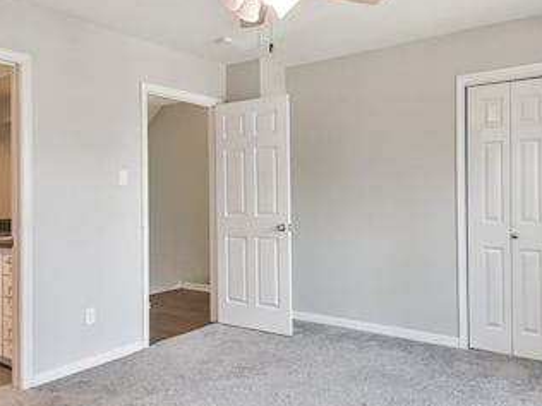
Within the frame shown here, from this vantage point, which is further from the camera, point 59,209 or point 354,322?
point 354,322

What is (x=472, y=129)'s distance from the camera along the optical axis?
12.1 ft

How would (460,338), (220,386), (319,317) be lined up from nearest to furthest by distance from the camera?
(220,386) → (460,338) → (319,317)

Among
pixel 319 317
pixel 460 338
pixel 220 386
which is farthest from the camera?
pixel 319 317

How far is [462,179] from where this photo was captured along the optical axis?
372 cm

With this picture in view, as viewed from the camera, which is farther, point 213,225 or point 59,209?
point 213,225

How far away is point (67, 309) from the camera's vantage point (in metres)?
3.40

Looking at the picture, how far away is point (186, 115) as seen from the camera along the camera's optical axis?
20.4ft

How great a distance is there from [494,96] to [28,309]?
343 cm

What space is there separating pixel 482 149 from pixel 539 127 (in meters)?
0.40

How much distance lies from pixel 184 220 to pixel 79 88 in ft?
10.1

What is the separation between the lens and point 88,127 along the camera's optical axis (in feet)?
11.5

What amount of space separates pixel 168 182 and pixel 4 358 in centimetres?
322

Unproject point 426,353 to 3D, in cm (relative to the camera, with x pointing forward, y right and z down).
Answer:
(365, 113, 109)

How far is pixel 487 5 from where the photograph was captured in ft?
10.5

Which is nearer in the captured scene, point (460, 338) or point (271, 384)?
point (271, 384)

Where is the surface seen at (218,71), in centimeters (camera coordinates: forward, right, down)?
(461, -47, -120)

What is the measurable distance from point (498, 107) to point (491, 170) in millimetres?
455

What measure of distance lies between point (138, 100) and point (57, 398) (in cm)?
210

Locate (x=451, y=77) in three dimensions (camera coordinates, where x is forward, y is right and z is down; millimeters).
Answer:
(3751, 1364, -942)

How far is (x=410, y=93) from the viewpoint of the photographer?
3.96m

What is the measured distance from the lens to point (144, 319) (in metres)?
3.90

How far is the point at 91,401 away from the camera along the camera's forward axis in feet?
9.63
